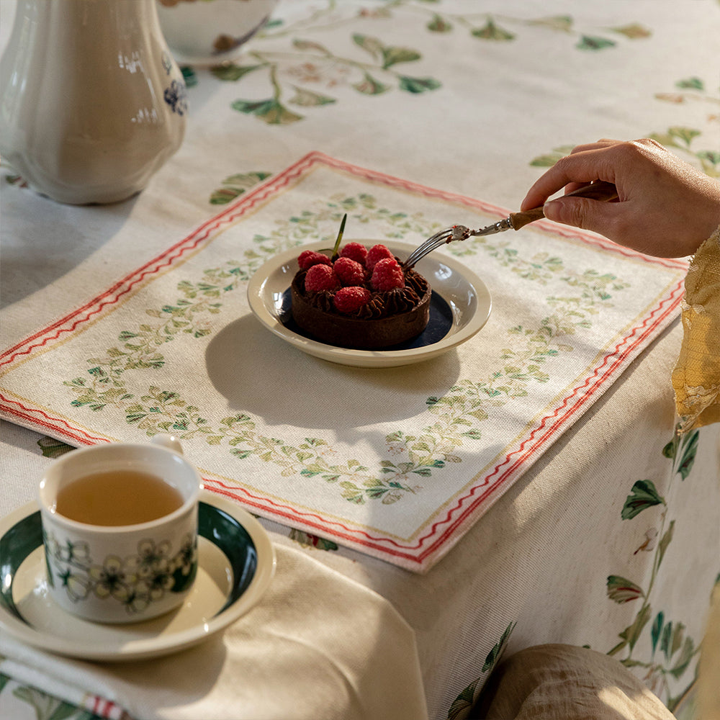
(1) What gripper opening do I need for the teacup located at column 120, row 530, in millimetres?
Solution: 83
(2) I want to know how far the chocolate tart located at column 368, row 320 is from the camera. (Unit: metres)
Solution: 0.787
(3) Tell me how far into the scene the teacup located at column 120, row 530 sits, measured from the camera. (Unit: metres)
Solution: 0.593
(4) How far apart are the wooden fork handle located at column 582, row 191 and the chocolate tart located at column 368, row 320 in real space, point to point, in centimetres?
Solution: 17.3
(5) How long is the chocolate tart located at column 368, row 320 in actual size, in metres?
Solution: 0.081
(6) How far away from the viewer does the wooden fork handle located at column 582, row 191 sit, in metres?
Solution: 0.850
